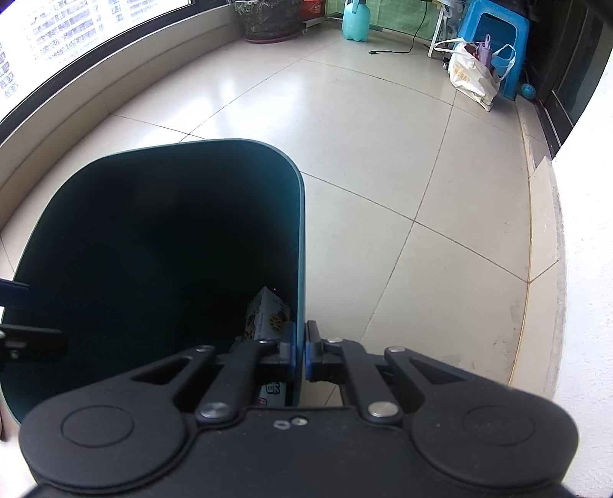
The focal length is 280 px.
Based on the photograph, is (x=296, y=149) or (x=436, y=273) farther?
(x=296, y=149)

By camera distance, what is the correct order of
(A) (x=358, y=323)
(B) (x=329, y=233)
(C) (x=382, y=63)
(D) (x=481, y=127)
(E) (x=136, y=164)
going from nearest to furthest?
(E) (x=136, y=164)
(A) (x=358, y=323)
(B) (x=329, y=233)
(D) (x=481, y=127)
(C) (x=382, y=63)

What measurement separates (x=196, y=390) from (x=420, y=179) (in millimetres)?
623

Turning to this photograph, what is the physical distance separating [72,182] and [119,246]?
0.08 meters

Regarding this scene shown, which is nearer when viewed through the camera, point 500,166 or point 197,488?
point 197,488

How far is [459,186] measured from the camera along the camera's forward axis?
0.57 metres

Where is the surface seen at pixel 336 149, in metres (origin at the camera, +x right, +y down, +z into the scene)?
(0.078, -0.262, 0.612)

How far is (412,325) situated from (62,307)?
44.8cm

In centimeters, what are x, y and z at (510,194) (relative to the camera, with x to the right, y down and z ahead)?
(52.6, -17.9, 57.2)

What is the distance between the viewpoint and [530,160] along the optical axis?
624 millimetres

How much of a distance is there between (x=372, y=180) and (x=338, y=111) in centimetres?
27.5

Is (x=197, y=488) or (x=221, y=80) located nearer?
(x=197, y=488)

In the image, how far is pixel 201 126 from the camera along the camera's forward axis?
2.172 feet

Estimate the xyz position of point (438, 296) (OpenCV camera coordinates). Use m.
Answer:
(0.230, 0.052, 0.446)

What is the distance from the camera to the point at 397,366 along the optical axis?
0.262 ft

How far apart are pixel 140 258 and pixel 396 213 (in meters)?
0.45

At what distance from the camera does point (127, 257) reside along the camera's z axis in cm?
24.2

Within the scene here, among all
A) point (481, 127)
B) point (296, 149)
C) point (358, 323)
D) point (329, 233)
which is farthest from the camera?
point (481, 127)

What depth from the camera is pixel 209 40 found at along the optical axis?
3.170 feet

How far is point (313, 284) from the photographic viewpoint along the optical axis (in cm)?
45.5

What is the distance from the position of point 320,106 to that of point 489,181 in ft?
1.62

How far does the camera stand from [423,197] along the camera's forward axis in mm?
552

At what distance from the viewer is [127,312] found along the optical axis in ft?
0.86
